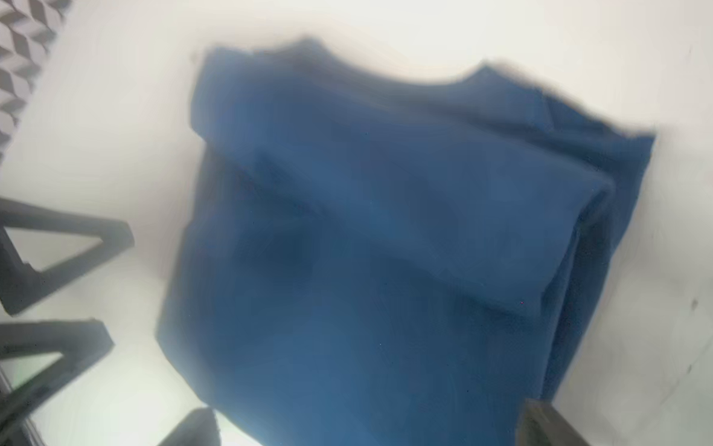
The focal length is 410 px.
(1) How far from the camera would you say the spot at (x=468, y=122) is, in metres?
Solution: It's about 0.202 m away.
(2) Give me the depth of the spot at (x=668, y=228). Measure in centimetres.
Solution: Roughly 16.7 cm from the viewpoint.
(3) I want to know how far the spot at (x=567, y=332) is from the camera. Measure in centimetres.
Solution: 17.1 cm.
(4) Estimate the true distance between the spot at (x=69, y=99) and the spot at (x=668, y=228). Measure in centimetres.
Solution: Roughly 52.3 cm.
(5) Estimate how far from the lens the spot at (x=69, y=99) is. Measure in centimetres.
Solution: Maybe 41.7 cm.
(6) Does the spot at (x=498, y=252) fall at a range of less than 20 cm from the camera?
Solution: Yes.
